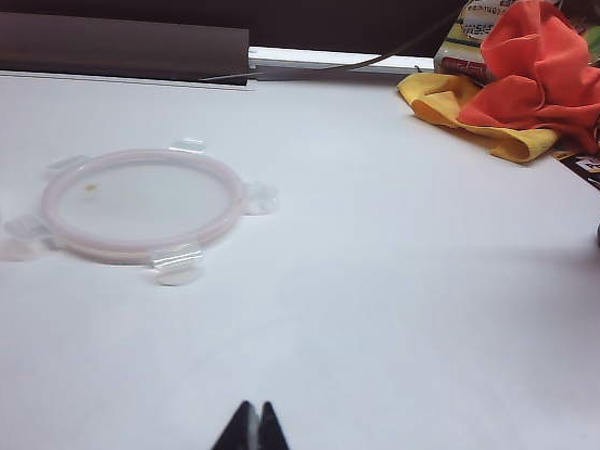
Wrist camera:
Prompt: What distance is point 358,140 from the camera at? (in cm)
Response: It's roughly 54.9 cm from the lens.

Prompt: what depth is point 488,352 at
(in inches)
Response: Maybe 11.8 in.

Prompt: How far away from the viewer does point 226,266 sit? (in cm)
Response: I'd say 34.7 cm.

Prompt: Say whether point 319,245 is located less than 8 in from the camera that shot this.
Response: no

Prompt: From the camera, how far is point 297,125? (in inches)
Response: The camera is 22.5 in from point 297,125.

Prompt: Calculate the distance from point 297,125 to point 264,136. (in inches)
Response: I'd say 2.0 in.

